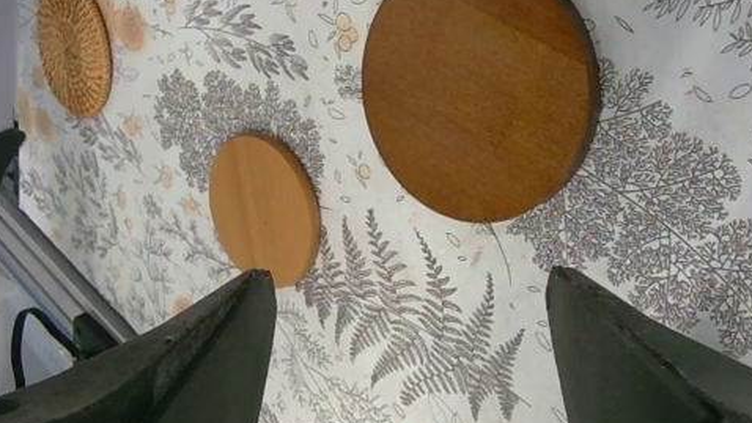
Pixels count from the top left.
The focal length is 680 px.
Q1. Pushing the orange coaster at x=261, y=191 from its left side in the image, would it travel toward the edge or the middle of the photo?
[A] the middle [B] the edge
A1. A

Q2. Which way should the orange coaster at x=261, y=191 be pushed to move it toward the nearest side edge of the photo, left or right?
[A] right [B] left
A2. B

